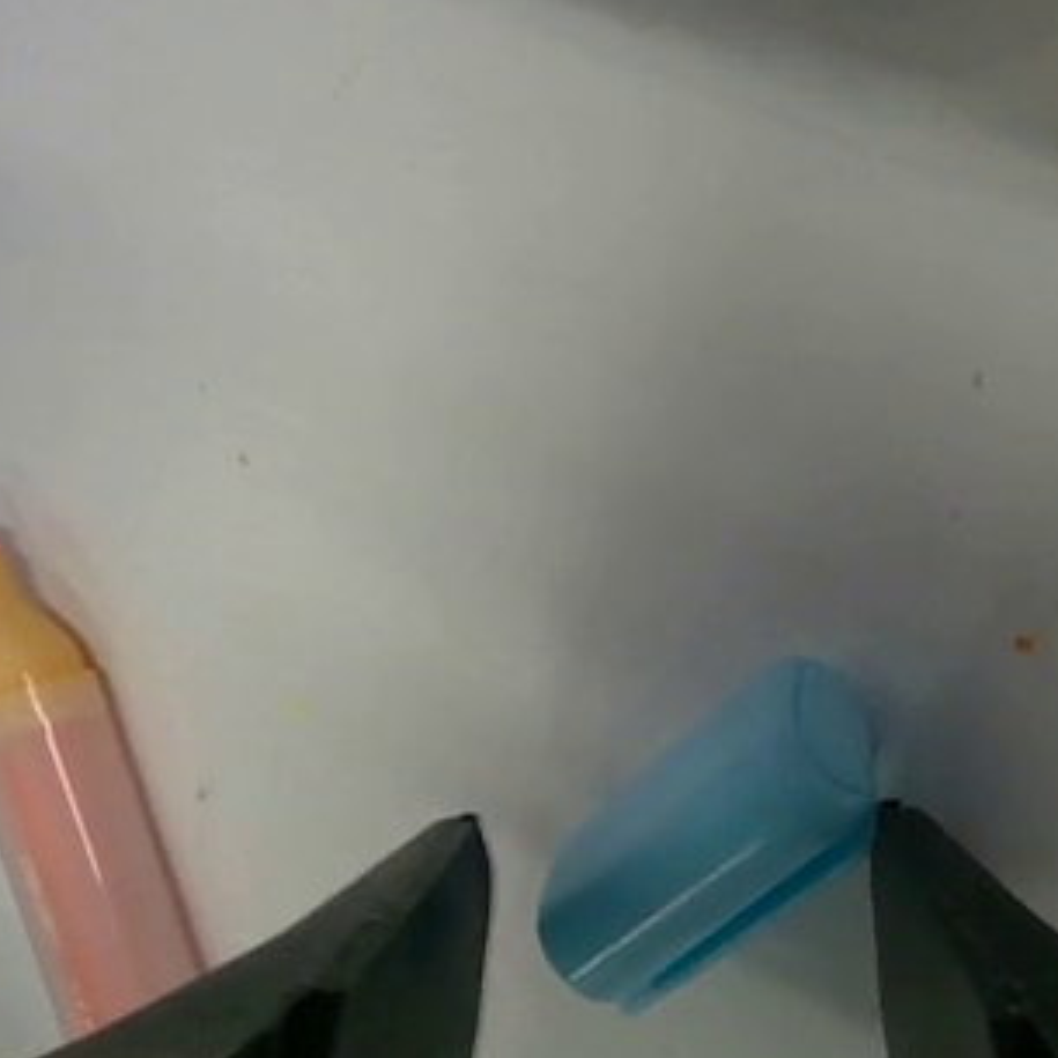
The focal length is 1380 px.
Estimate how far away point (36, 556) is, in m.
0.200
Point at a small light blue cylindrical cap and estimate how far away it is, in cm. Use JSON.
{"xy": [705, 875], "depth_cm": 14.3}
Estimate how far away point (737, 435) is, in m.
0.150
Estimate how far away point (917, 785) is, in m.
0.149
